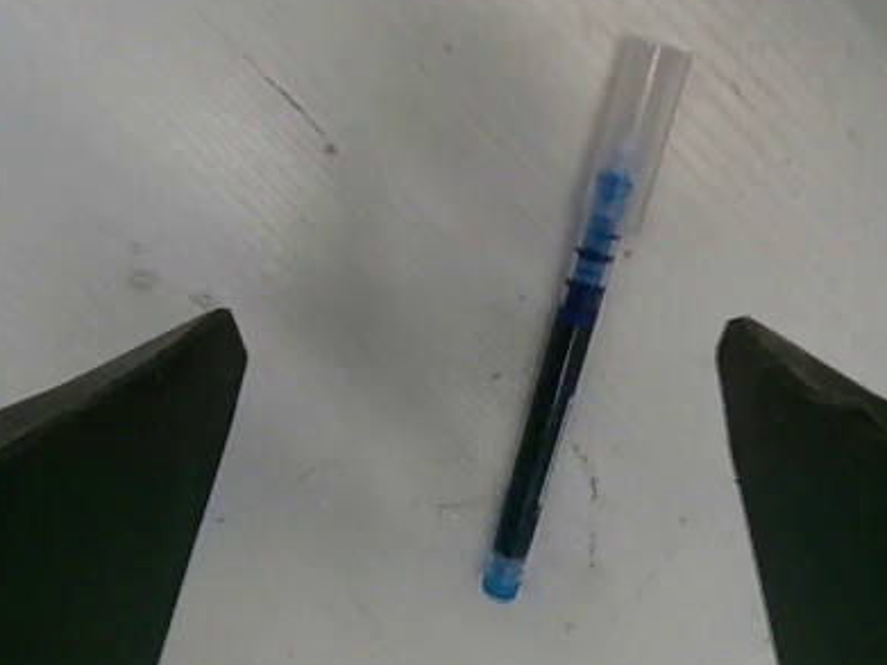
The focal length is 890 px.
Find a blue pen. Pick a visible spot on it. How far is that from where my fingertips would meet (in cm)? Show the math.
Where the fingertips would meet: pixel (478, 334), depth ~ 14.9 cm
Blue pen: pixel (647, 76), depth ~ 19.6 cm
Forward = object depth - fingertip depth = 19.6 - 14.9 = 4.7 cm
Right of the fingertips ~ 3.5 cm
Down from the fingertips ~ -5.2 cm
Straight-line distance = sqrt(forward**2 + right**2 + down**2) = sqrt(4.7**2 + 3.5**2 + (-5.2)**2) = 7.8 cm
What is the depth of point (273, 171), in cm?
20.3
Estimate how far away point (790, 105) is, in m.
0.202
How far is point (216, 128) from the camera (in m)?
0.200
